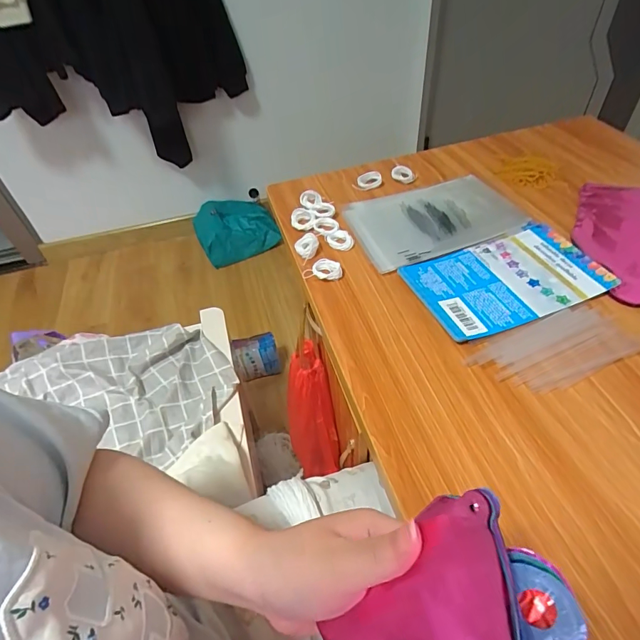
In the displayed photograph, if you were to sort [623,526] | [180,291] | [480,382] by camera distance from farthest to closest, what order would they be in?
[180,291]
[480,382]
[623,526]

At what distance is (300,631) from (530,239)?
44.4cm

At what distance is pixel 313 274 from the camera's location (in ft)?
1.52

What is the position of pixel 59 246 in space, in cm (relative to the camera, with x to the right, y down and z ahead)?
(-112.0, -31.7, 177.8)

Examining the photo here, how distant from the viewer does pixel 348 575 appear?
0.21 m

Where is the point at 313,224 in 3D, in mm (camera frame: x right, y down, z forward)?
(-8, -123, 534)

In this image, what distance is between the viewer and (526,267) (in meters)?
0.46

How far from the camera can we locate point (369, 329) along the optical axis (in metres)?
0.41

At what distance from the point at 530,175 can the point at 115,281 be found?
1606 mm

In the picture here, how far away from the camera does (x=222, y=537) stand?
10.47 inches

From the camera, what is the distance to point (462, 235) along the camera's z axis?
48.9cm

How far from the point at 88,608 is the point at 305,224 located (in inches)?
17.17

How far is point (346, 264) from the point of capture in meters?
0.48

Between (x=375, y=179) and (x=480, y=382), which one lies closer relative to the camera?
(x=480, y=382)

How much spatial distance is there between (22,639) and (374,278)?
0.39 metres

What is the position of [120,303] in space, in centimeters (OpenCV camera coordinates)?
(-83.2, -6.7, 172.6)

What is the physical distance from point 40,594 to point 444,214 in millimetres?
512

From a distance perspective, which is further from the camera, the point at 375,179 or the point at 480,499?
the point at 375,179

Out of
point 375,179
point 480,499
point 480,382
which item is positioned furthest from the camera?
point 375,179

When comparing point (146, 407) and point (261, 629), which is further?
point (146, 407)

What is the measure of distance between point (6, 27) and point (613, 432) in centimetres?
153.3

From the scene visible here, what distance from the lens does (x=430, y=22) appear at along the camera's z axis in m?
1.65

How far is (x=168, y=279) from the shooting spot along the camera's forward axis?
172.1cm
